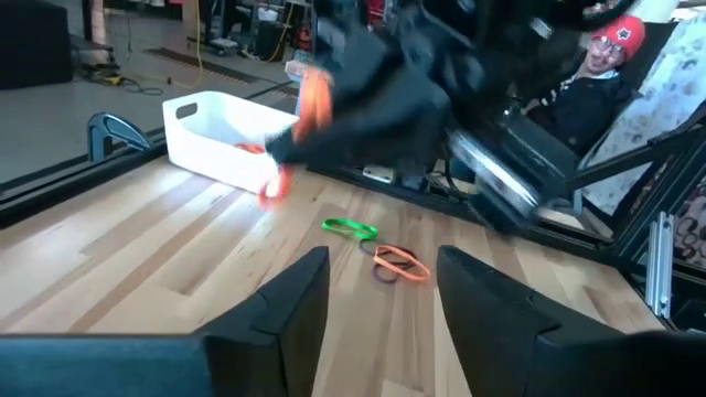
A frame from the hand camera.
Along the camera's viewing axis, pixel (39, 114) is 2.360 m out.
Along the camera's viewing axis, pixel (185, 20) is 5.225 m out.
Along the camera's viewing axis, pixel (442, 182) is 0.623 m out.
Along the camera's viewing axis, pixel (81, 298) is 0.279 m out.
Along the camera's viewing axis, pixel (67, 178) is 0.383 m out.
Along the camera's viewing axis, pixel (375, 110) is 0.170 m out.
